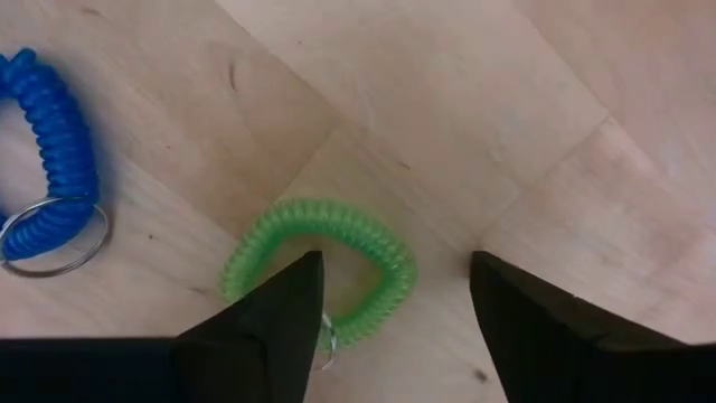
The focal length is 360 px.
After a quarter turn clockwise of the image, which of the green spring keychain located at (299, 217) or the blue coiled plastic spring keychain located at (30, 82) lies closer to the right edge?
The blue coiled plastic spring keychain.
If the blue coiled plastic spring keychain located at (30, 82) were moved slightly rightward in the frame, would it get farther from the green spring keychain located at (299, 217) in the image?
No.
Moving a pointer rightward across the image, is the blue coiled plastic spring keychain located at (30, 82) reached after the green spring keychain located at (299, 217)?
No.
